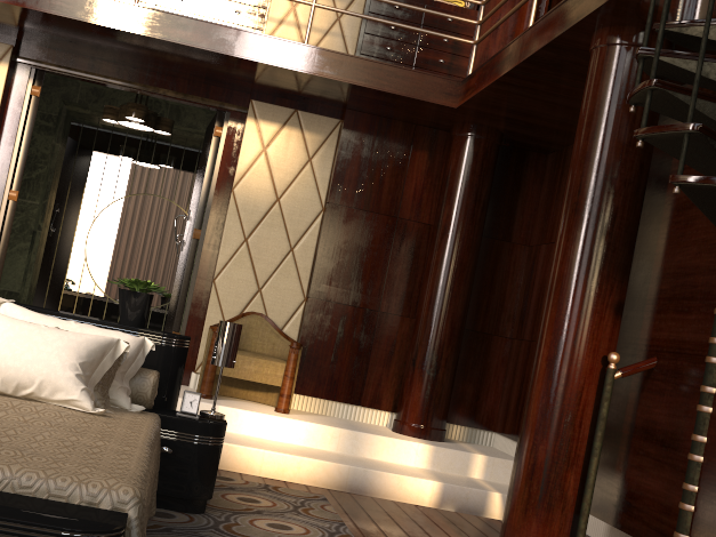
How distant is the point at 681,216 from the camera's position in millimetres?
3953

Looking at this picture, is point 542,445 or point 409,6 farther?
point 409,6

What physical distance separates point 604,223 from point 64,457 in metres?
2.36

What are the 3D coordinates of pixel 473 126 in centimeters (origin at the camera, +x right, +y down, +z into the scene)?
(70, -86, 618)

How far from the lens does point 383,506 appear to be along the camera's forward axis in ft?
16.5

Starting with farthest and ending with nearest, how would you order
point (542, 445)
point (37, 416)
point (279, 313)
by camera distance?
point (279, 313), point (542, 445), point (37, 416)

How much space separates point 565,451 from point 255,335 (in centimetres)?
275

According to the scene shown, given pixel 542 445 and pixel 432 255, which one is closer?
pixel 542 445

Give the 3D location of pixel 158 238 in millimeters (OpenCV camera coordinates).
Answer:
(-1626, -246, 8180)

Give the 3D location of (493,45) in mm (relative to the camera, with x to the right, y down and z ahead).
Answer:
(896, -1476, 6756)

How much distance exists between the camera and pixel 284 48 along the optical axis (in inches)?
225

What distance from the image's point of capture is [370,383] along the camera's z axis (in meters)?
6.40

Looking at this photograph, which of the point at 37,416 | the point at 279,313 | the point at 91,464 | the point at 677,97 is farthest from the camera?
the point at 279,313

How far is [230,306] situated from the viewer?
6354 mm

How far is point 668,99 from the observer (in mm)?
3487

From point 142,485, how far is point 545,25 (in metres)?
3.01

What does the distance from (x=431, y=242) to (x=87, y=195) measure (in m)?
3.24

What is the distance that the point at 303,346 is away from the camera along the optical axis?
6.33 m

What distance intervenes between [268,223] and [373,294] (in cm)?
80

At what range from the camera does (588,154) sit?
13.2 ft

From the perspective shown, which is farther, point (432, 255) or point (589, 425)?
point (432, 255)

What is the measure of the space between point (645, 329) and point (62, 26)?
3.67 metres

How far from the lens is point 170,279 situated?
8.19 m
